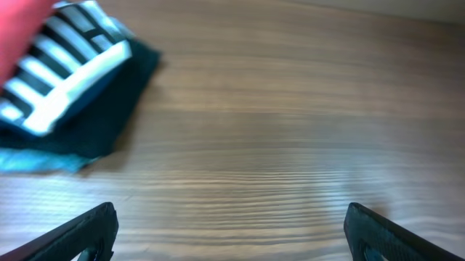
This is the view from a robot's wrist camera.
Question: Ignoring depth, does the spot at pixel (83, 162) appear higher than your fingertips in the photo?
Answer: Yes.

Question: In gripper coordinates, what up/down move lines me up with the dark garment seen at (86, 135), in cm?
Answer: Go 7.5 cm down.

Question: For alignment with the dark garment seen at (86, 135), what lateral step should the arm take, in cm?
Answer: 20.3 cm left, roughly.

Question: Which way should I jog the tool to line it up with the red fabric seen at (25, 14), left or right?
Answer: The answer is left.

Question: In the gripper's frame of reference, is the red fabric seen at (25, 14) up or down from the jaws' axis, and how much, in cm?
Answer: Move 7.5 cm up.

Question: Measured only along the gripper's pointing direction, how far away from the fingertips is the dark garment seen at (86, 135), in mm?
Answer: Estimated 218 mm.

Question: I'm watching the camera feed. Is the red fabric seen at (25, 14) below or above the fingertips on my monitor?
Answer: The red fabric seen at (25, 14) appears above the fingertips in the photo.

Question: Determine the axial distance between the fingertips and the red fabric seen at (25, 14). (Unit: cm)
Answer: 20.3 cm more.

